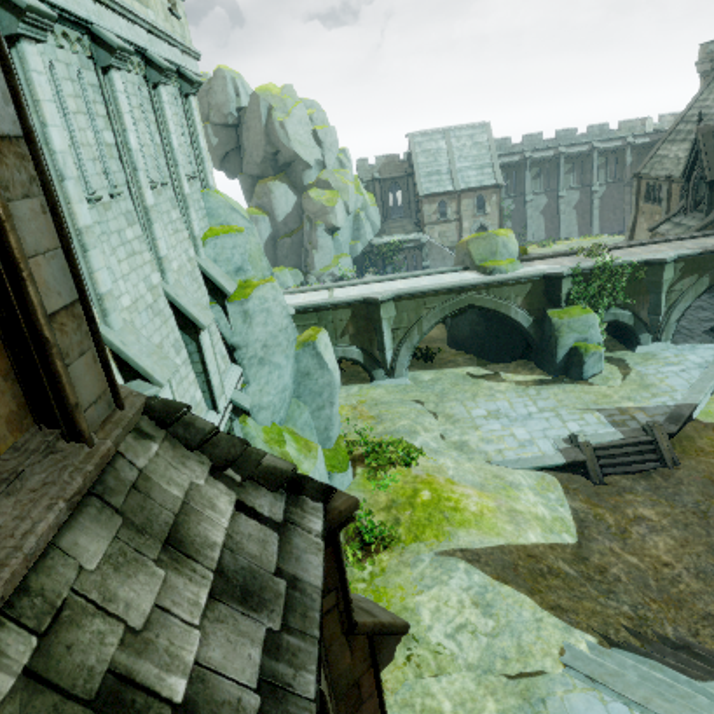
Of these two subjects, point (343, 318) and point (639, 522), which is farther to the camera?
point (343, 318)

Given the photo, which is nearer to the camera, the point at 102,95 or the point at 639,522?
the point at 102,95

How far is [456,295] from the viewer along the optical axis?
2901 cm

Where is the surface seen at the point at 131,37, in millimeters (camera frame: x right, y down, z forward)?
(-5056, -7152, 12941)

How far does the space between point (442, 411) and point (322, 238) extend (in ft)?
109

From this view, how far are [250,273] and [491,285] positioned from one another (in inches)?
601

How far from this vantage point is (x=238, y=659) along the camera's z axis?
9.59ft

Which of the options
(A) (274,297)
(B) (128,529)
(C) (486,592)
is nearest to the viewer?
(B) (128,529)

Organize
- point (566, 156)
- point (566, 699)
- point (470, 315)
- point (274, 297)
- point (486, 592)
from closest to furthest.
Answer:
point (566, 699), point (486, 592), point (274, 297), point (470, 315), point (566, 156)

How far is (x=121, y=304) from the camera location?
1054 centimetres

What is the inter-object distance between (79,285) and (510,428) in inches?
893

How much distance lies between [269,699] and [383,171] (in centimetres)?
6345

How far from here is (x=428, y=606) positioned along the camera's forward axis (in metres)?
14.8

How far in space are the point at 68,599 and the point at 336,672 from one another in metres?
3.42

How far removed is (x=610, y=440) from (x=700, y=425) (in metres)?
4.97

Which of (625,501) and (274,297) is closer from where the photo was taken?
(274,297)

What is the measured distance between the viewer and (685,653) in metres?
13.9

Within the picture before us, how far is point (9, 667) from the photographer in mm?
2099

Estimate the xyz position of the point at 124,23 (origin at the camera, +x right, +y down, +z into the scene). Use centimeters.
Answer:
(-513, -734, 1274)

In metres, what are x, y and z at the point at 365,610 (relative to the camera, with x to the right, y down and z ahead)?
(0.09, 2.63, 5.67)

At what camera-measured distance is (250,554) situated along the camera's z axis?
3.65 m

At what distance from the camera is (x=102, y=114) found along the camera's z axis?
1129 centimetres

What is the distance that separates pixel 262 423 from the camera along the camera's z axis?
58.0 ft
